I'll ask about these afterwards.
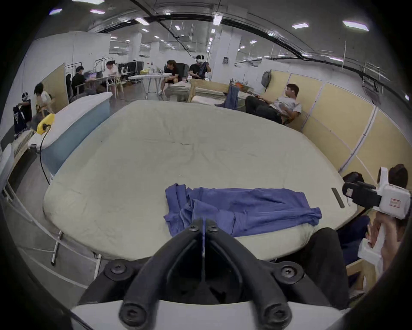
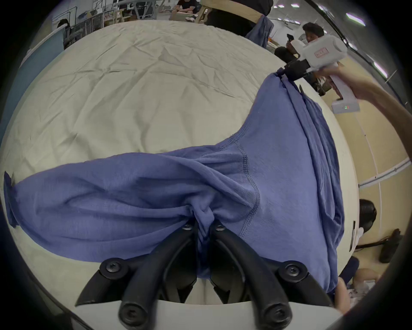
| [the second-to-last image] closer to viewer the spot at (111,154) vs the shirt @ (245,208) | The shirt @ (245,208) |
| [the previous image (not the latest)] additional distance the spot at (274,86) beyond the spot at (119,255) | 208.1 cm |
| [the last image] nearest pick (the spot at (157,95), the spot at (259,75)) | The spot at (157,95) |
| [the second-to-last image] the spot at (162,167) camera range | 41.9 cm |
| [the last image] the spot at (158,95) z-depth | 11.3 cm |
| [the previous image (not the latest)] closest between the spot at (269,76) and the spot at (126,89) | The spot at (269,76) |
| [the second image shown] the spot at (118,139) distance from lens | 8.8 cm |
